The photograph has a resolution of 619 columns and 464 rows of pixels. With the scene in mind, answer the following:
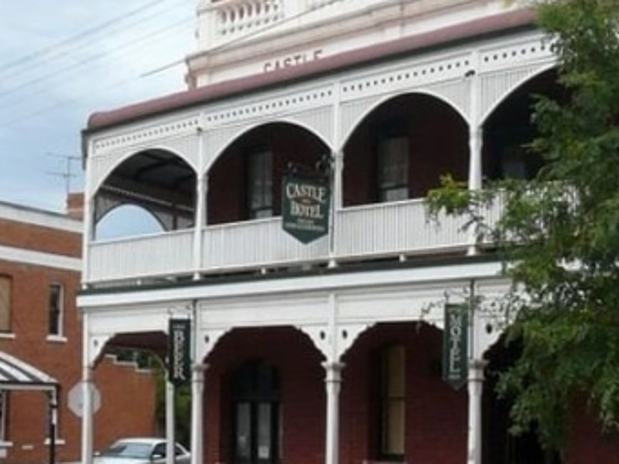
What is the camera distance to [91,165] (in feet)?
99.2

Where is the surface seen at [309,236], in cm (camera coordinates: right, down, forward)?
(1, 6, 2491)

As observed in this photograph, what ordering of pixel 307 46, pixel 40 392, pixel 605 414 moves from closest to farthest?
pixel 605 414 < pixel 307 46 < pixel 40 392

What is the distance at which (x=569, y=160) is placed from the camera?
1791cm

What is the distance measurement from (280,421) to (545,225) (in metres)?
13.3

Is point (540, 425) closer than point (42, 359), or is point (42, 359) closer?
point (540, 425)

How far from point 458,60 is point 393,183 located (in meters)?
5.59

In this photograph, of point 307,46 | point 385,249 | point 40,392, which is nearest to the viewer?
point 385,249

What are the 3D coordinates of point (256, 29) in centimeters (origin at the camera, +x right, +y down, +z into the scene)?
(-96, -370, 3224)

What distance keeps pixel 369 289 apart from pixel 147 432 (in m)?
34.9

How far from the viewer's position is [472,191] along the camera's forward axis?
777 inches

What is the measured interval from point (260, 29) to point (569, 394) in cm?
1516

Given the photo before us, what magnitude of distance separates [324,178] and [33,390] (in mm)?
27785

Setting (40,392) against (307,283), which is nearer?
(307,283)

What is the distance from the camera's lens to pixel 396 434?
93.9 feet

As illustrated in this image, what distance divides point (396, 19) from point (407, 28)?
31 centimetres

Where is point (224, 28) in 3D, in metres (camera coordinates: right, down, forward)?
(-1.59, -3.83, 33.16)

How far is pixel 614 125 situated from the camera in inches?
723

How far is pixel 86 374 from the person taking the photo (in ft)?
97.8

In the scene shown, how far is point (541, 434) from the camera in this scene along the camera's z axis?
61.5 feet

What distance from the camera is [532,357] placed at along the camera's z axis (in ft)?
60.4

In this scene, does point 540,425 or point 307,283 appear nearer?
point 540,425

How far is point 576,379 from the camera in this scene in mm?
17723
